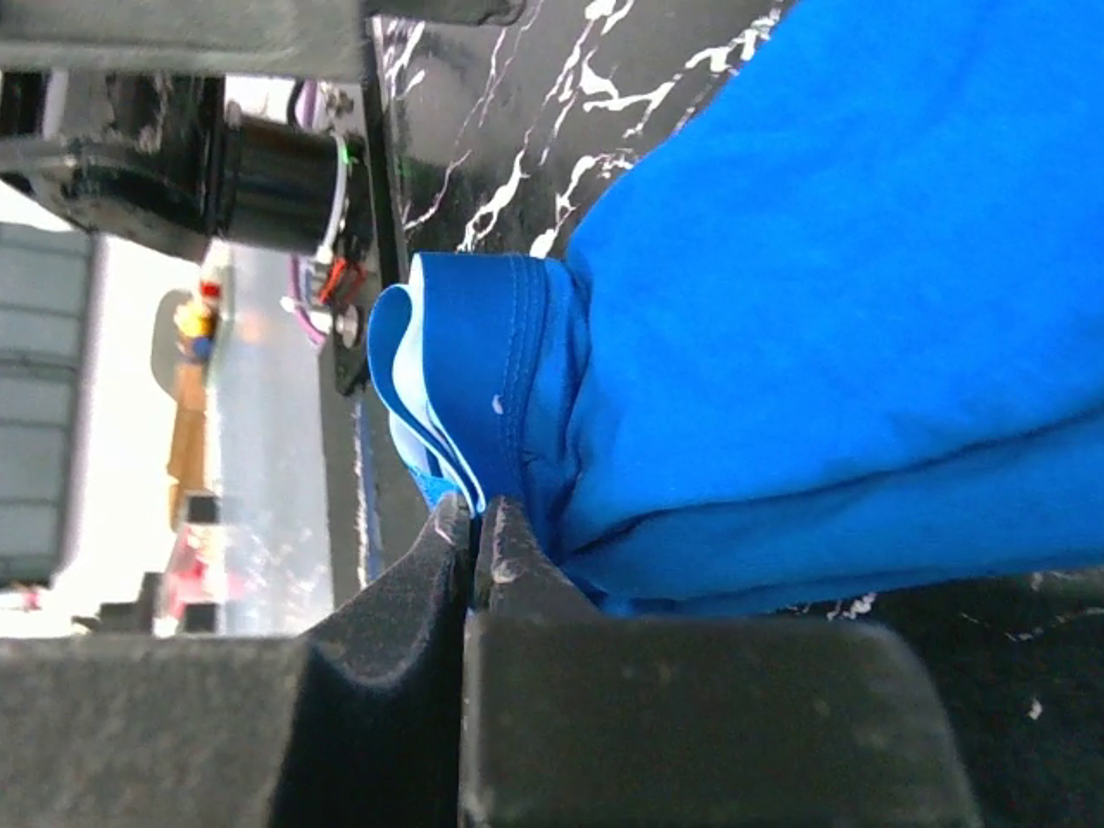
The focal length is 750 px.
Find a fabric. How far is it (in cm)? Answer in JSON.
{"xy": [856, 375], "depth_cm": 10.8}
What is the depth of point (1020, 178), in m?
0.09
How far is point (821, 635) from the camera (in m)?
0.03
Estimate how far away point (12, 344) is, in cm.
210.5
